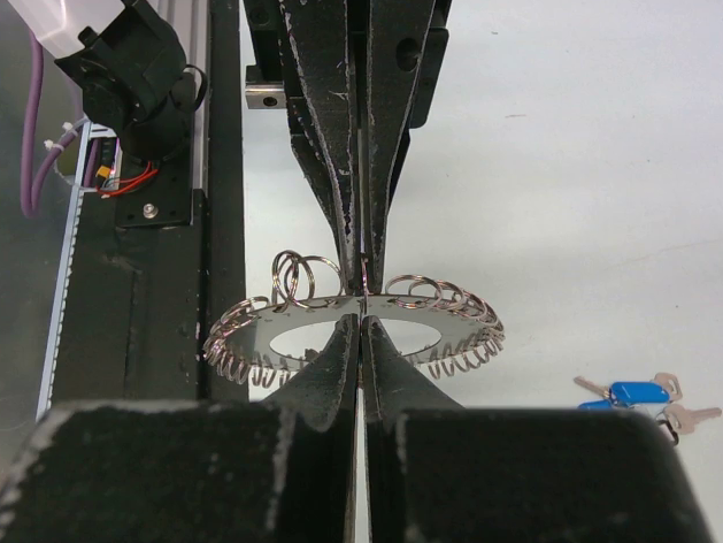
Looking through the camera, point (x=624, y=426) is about 0.033 m away.
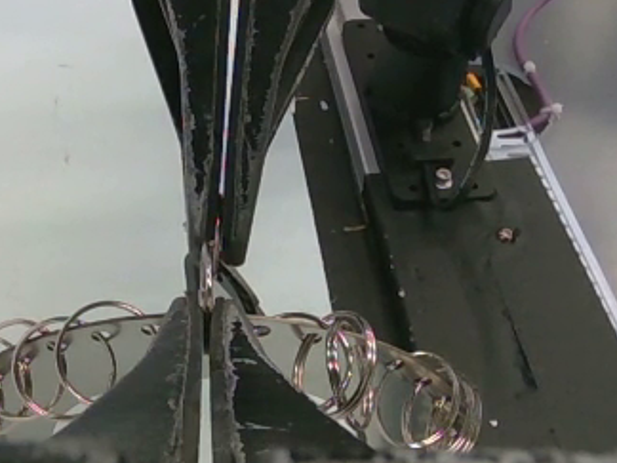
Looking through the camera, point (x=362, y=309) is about 0.453 m away.
